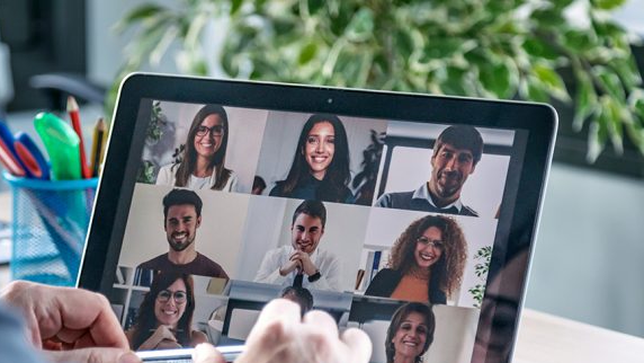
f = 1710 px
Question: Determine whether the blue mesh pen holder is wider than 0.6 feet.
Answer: No

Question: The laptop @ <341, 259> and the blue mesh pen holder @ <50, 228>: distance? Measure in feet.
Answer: Around 1.2 feet

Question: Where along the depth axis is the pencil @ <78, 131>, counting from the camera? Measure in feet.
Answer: Around 5.2 feet

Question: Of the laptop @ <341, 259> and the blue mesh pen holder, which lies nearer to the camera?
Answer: The laptop

